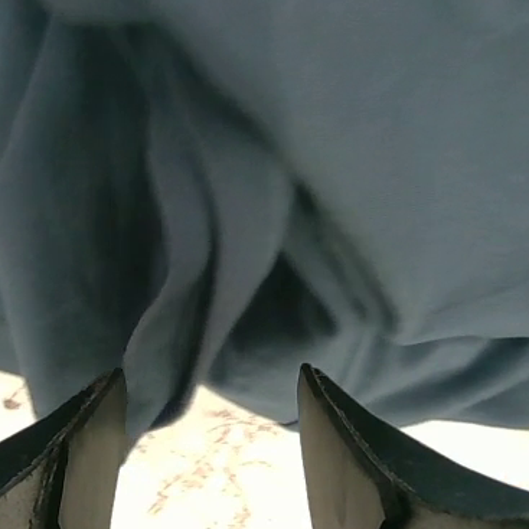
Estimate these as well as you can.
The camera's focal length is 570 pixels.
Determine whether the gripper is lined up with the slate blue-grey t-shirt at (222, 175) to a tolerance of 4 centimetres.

Yes

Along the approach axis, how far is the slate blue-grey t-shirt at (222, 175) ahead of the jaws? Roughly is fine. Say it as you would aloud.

Five centimetres

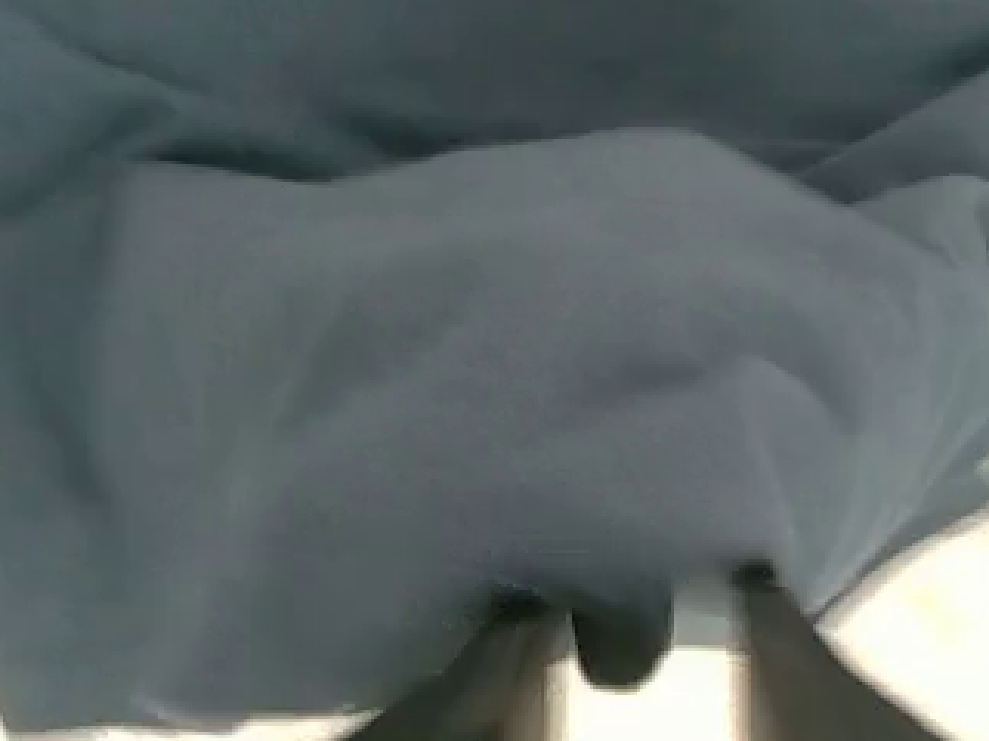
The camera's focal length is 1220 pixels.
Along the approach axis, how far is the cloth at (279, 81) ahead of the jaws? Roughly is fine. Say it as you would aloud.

Twenty centimetres

